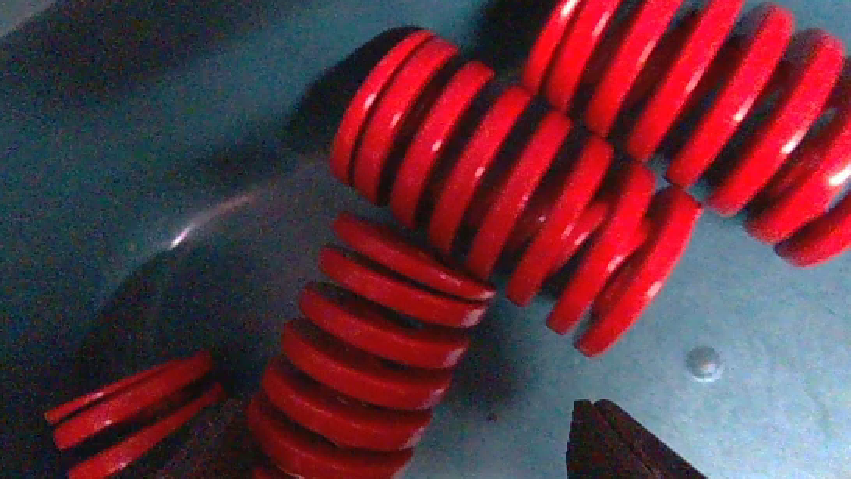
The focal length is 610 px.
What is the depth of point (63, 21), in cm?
6.7
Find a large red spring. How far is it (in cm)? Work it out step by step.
Location: (758, 113)
Opposite edges: (673, 183), (786, 11)
Span in pixels = √((786 − 673)² + (183 − 11)²) = 206 px
True span ≈ 2.7 cm
Distance from the camera = focal length × true span / span in pixels = 610 × 2.7 / 206 = 8.0 cm
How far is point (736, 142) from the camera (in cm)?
9.0
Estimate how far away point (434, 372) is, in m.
0.099
